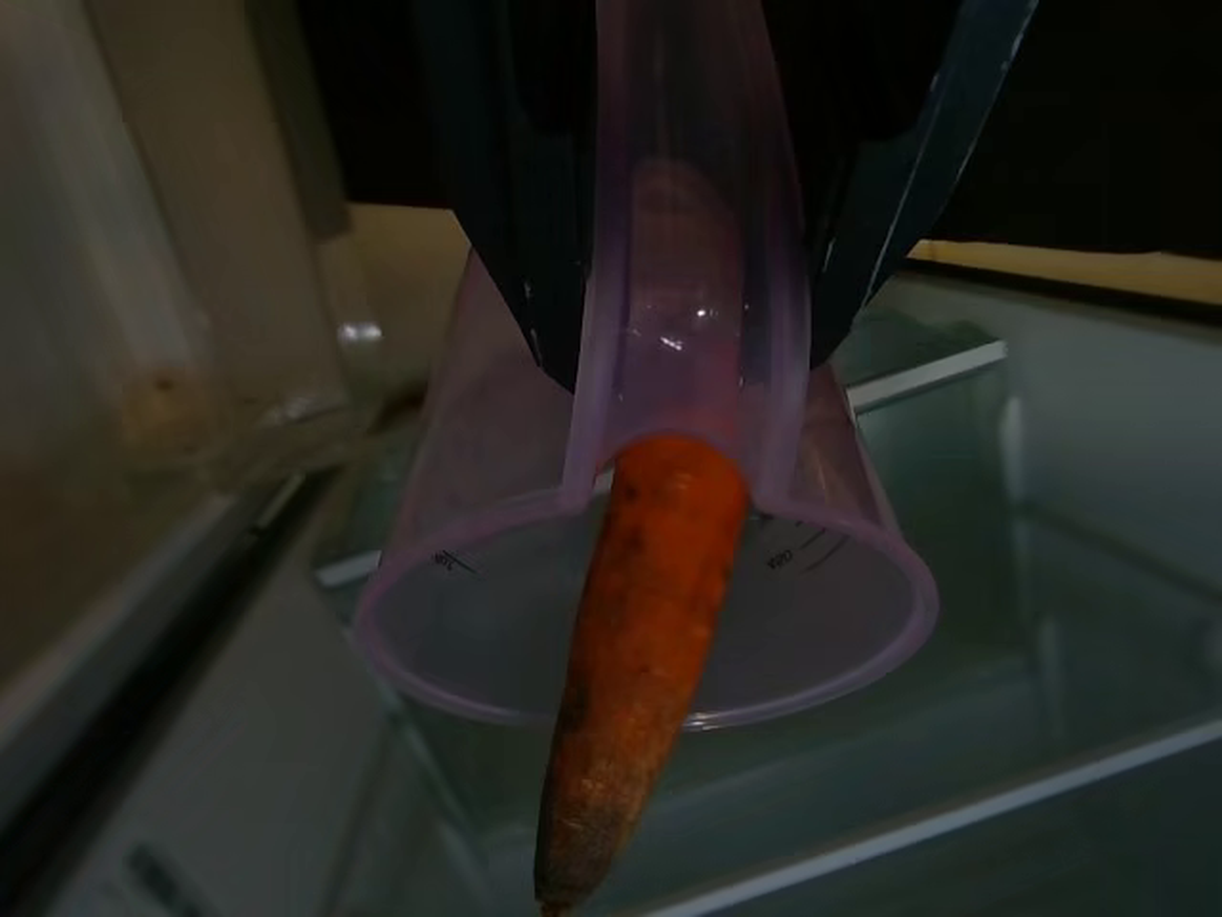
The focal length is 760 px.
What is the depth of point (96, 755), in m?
0.275
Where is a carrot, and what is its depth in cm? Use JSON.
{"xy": [676, 507], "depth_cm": 8.4}
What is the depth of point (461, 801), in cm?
51.7
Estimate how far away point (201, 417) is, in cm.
37.2
